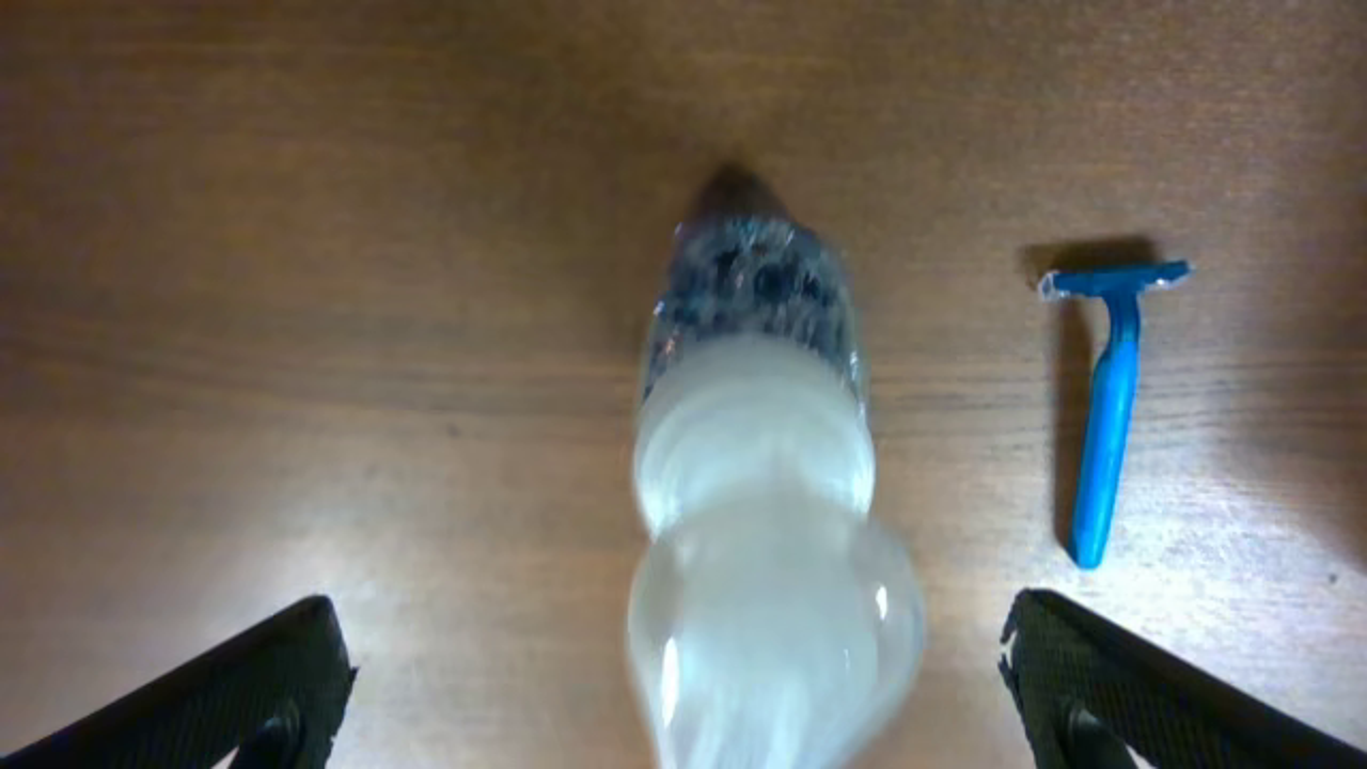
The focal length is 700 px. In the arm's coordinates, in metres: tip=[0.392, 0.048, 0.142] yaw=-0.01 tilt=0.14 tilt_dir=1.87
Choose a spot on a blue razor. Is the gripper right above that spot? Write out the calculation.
Blue razor: pixel (1103, 406)
Going straight down, the gripper lands at: (702, 343)
Gap right in the picture ≈ 0.132 m
Gap up in the picture ≈ -0.015 m
Picture right, in the arm's axes = (cos(yaw), sin(yaw)) = (cos(-0.01), sin(-0.01)) = (1.000, -0.010)
Picture up, in the arm's axes = (-sin(yaw), cos(yaw)) = (0.010, 1.000)
Move = gap right * picture right + gap up * picture up = 0.132 * (1.000, -0.010) + (-0.015) * (0.010, 1.000) = (0.132, -0.016) m
Target = tip + move = (0.392, 0.048) + (0.132, -0.016) = (0.524, 0.032) m
Length of the move = sqrt(0.132^2 + (-0.016)^2) = 0.133 m
Lined up (within 0.02 m)? 0.133 >= 0.02, so no
